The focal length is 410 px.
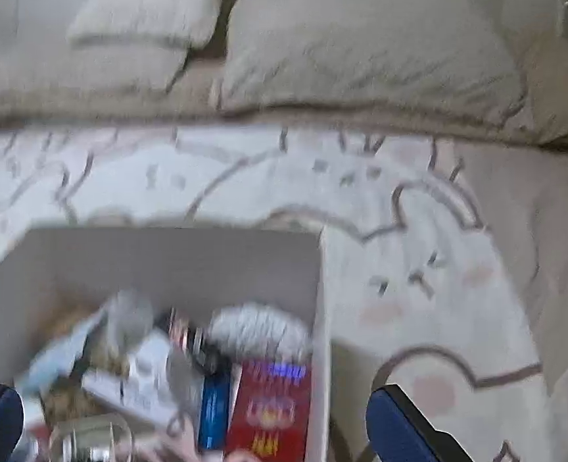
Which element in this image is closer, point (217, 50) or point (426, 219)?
point (426, 219)

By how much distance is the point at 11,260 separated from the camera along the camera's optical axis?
0.935ft

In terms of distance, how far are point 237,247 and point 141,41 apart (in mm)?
806

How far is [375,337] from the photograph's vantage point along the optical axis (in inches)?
14.46

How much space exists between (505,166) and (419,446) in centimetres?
70.6

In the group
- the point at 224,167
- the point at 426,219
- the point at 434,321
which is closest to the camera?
the point at 434,321

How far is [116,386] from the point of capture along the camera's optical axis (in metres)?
0.264

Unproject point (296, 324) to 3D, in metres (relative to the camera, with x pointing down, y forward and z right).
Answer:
(0.076, 0.331, 0.012)

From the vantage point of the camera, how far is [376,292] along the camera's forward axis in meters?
0.417

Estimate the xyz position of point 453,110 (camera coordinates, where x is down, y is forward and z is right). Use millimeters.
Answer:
(-243, 747, 351)

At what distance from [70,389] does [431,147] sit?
26.14 inches

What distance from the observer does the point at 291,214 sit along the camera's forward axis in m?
0.532

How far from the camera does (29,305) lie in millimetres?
310

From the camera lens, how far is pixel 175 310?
0.354 m

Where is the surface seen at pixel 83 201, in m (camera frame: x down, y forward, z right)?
(-0.049, 0.555, -0.297)

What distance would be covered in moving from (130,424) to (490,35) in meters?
0.994

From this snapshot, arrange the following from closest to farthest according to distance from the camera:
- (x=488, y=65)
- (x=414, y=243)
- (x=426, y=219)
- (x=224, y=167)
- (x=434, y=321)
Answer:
1. (x=434, y=321)
2. (x=414, y=243)
3. (x=426, y=219)
4. (x=224, y=167)
5. (x=488, y=65)

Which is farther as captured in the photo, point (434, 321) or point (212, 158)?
point (212, 158)

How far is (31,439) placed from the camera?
0.705 ft

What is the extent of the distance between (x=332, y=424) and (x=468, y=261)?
0.867 feet

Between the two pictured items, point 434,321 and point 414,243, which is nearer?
point 434,321

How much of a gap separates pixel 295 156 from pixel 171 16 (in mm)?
524

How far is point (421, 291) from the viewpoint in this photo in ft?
1.368
